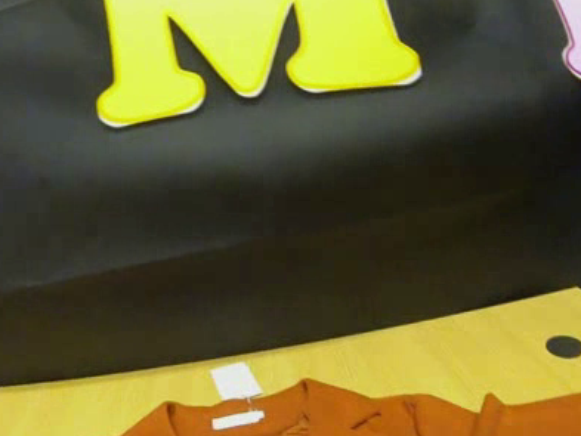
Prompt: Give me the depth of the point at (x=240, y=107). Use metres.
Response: ~0.485 metres

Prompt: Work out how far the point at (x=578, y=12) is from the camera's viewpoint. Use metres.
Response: ~0.503 metres

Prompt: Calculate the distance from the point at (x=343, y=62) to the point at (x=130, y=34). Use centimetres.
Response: ~22.7 centimetres

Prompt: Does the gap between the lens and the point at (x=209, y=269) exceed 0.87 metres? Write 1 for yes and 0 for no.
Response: 0

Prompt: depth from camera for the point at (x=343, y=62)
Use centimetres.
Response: ~48.9 centimetres

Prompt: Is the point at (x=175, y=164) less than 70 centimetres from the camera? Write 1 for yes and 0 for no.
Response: 1

